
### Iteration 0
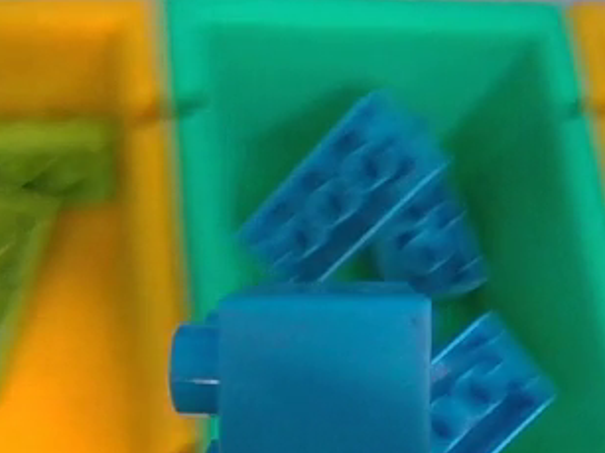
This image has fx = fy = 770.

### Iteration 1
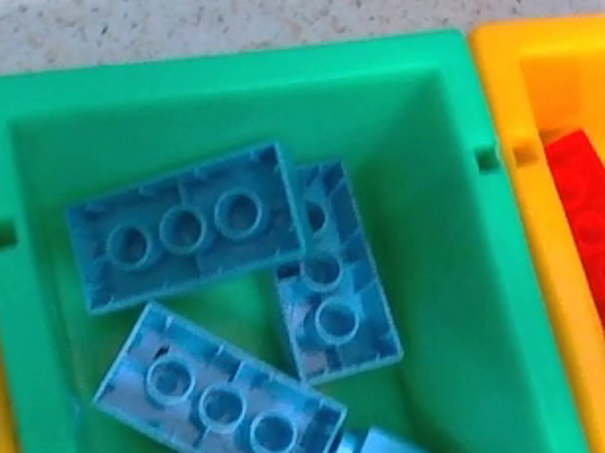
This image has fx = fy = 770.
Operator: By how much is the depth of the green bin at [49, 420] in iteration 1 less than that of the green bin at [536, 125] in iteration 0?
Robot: 3.5 inches.
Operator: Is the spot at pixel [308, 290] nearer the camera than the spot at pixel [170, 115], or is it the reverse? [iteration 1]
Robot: The spot at pixel [170, 115].
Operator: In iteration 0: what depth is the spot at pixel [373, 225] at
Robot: 9.5 inches.
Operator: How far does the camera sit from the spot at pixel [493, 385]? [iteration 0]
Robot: 8.5 inches.
